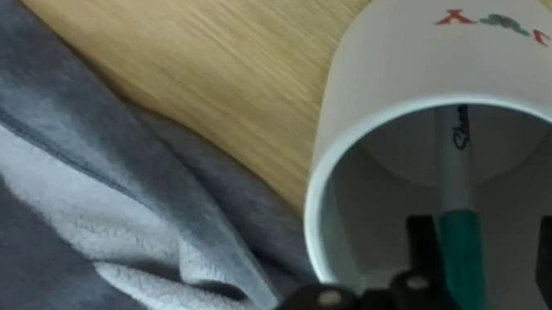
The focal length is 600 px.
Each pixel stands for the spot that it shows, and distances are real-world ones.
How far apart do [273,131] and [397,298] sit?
0.15m

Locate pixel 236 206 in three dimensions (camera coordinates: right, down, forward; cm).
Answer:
(-1.6, 2.2, 26.0)

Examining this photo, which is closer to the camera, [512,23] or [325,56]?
[512,23]

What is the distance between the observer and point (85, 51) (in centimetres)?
26.0

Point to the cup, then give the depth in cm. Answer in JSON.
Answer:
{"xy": [422, 66], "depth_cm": 14.9}

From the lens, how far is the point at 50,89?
25.1 centimetres

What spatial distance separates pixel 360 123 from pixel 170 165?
5.00 inches

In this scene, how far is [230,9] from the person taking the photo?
0.787 ft

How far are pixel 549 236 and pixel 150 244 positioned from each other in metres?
0.20

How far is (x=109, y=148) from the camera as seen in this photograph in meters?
0.25

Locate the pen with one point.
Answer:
(462, 249)

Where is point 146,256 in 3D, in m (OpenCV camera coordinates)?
(-0.061, 0.049, 0.297)

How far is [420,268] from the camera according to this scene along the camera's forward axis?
0.424 feet

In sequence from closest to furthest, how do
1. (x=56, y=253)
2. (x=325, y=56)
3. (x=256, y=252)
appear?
1. (x=325, y=56)
2. (x=256, y=252)
3. (x=56, y=253)

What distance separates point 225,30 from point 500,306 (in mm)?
147

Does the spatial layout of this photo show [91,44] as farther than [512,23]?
Yes

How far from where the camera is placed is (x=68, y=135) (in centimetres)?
25.5

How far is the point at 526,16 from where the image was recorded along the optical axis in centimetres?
17.8

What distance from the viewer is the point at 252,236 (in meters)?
0.26
